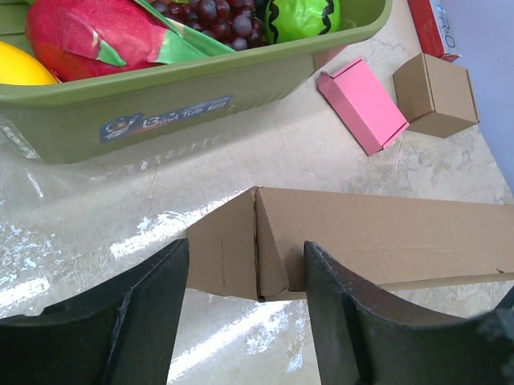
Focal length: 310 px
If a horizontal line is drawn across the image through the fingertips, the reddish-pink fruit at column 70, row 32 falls above it.
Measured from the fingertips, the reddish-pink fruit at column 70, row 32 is 0.205 m away.
